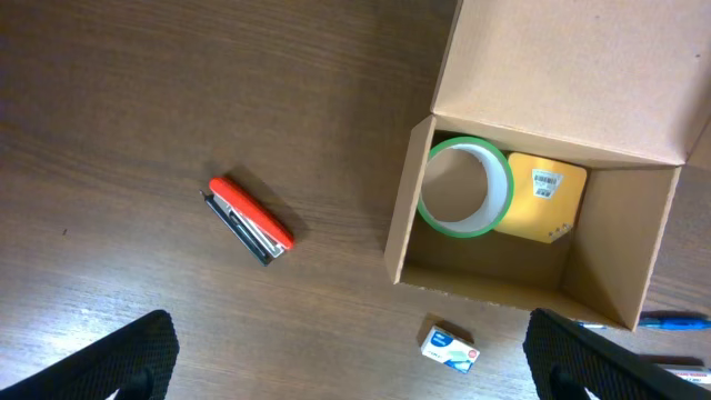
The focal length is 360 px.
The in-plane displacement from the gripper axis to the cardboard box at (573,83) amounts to 15 centimeters to the right and 4 centimeters up.
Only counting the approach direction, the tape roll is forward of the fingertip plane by 22 centimeters.
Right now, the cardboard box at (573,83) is 25 centimeters from the gripper tips.
